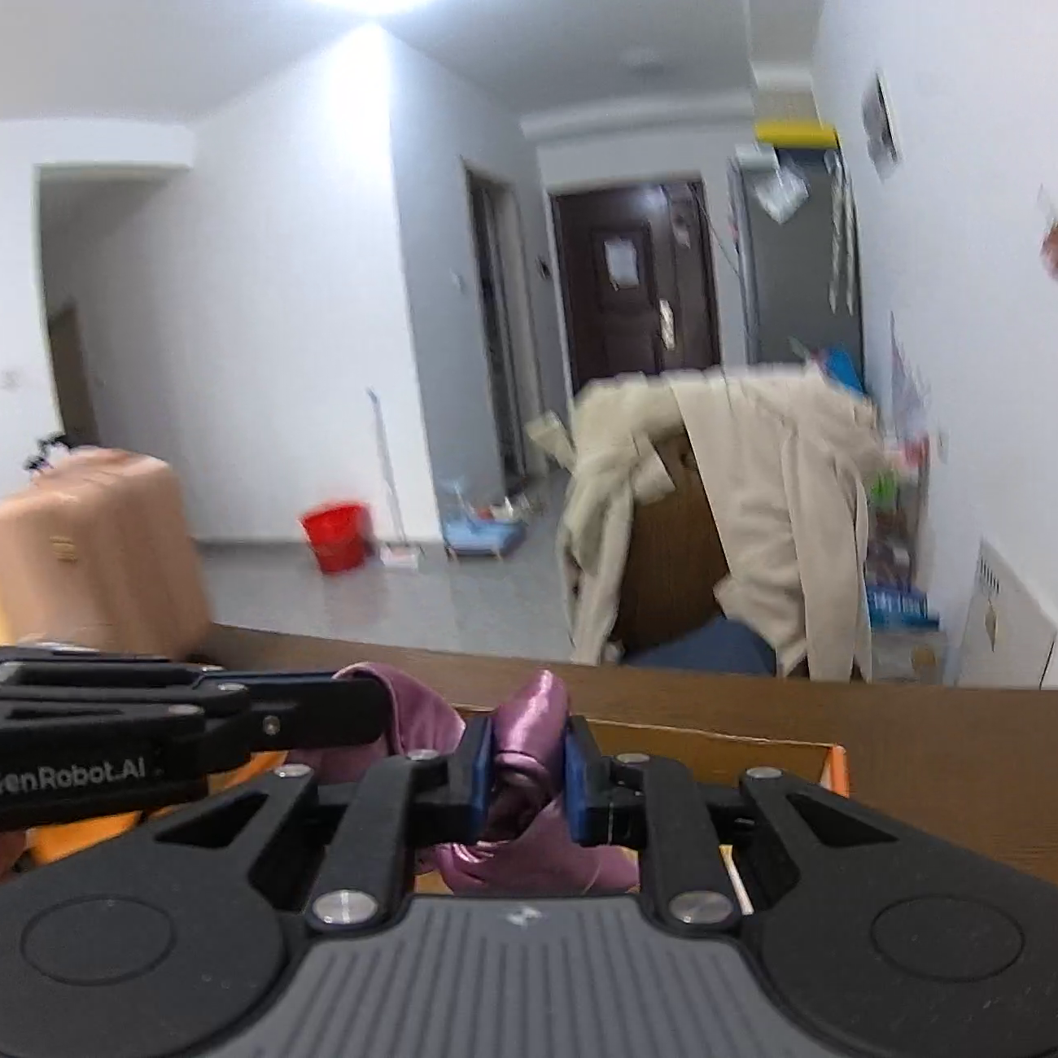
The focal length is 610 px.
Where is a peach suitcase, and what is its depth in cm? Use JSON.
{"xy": [92, 560], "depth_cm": 46.6}
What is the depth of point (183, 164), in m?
2.369
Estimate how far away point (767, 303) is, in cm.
236.3
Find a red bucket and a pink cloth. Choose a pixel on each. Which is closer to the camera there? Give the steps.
Red bucket: at (336, 531), depth ~ 284.7 cm
Pink cloth: at (526, 850), depth ~ 13.1 cm
Compare the depths: 13.1 < 284.7
Closer: pink cloth
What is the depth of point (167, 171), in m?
2.362
